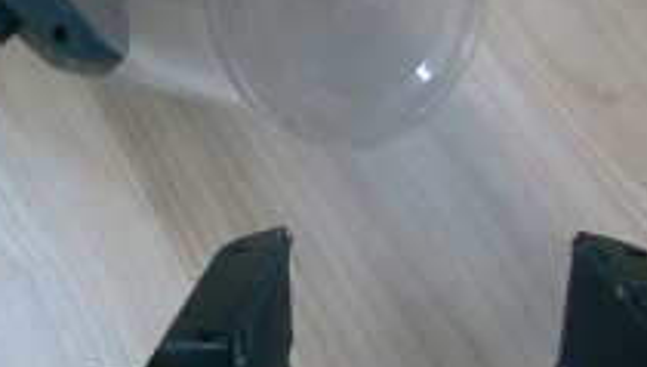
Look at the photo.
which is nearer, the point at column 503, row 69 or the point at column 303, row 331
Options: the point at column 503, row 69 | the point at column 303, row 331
the point at column 303, row 331
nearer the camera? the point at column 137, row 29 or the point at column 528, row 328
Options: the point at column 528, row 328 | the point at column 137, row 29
the point at column 137, row 29
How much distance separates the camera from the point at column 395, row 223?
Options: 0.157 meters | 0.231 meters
0.231 meters
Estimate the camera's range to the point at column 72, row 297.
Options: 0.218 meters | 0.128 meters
0.218 meters
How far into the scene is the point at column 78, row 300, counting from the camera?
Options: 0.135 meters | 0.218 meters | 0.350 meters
0.218 meters
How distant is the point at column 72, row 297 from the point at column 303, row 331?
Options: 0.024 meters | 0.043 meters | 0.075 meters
0.075 meters
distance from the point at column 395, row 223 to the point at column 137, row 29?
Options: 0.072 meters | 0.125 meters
0.125 meters
